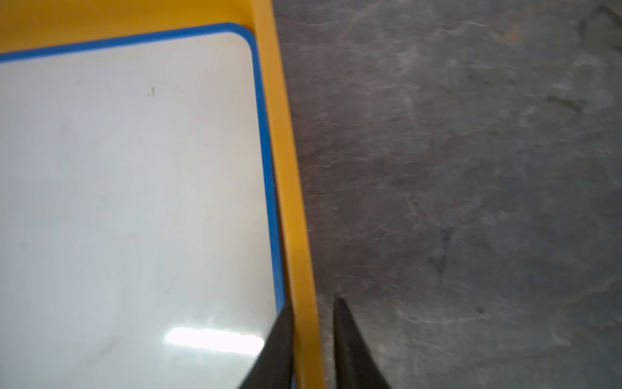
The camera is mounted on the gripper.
For the blue-edged whiteboard at (134, 184), give the up-or-down offset from the gripper's boresight in the wrist image.
up 1.0 inches
Along the gripper's pointing direction, would the blue-edged whiteboard at (134, 184) lie beyond a 1.2 inches advance? (Y/N)
Y
What lateral offset do the fingertips have to make up to be aligned with the blue-edged whiteboard at (134, 184)?
left 4.7 inches
